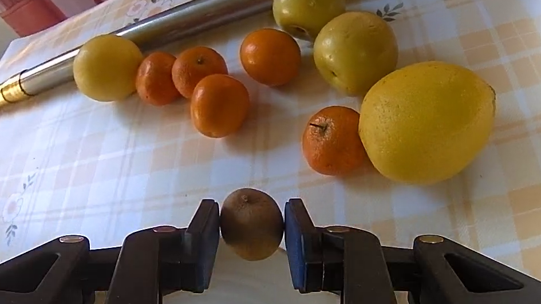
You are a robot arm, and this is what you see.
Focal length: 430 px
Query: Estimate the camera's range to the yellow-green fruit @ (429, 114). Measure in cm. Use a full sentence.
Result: The yellow-green fruit @ (429, 114) lies at roughly 16.4 centimeters from the camera.
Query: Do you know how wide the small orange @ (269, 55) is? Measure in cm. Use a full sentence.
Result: The small orange @ (269, 55) is roughly 3.8 centimeters across.
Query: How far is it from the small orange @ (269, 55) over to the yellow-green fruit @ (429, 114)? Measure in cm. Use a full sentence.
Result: The yellow-green fruit @ (429, 114) lies at a distance from the small orange @ (269, 55) of about 12.1 centimeters.
